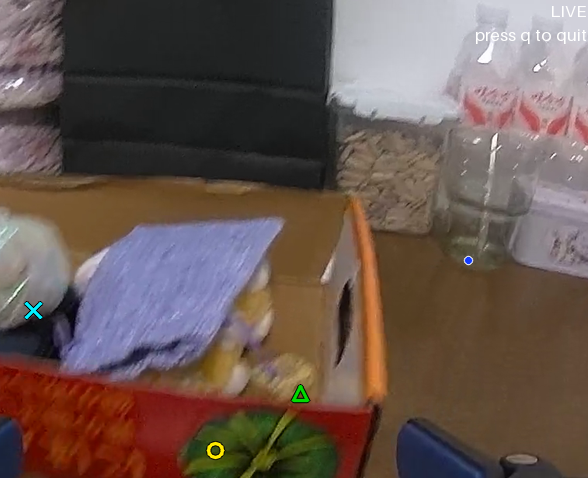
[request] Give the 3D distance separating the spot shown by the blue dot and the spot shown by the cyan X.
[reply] approximately 0.362 metres
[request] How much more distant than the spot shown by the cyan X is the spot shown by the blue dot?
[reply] approximately 0.228 metres
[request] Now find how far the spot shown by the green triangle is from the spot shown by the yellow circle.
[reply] approximately 0.106 metres
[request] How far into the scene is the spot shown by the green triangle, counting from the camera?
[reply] approximately 0.301 metres
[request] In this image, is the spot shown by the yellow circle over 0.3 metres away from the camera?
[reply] nope
